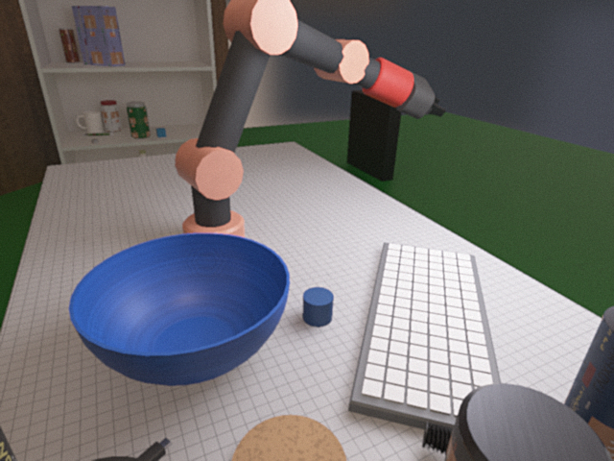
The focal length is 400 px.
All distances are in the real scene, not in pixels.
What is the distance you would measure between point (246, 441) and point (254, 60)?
0.439 metres

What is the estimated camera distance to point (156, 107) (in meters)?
1.945

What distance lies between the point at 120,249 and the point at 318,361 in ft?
1.177

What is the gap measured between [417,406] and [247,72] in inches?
17.14

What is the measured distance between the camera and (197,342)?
41.2cm

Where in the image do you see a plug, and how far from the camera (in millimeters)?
(155, 450), 302 millimeters

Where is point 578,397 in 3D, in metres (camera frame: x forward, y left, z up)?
(0.281, -0.192, -0.118)

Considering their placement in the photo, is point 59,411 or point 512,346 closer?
point 59,411

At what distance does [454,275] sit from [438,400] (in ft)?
0.691

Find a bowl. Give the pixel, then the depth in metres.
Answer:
(181, 306), 0.455 metres

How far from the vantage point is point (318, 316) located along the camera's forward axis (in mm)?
436

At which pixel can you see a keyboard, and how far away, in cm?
(423,338), 40.6 cm

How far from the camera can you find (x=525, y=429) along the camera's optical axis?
0.689 ft

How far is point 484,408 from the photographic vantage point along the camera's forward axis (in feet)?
0.726

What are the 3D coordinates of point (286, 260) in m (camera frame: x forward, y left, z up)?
(0.569, 0.030, -0.043)

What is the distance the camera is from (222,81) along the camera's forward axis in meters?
0.525

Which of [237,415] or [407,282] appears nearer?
[237,415]

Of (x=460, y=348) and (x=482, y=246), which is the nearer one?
(x=460, y=348)

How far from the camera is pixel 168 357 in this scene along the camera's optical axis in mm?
293

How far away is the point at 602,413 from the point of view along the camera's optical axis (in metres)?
0.265

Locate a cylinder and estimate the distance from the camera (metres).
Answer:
[318, 306], 0.431 metres
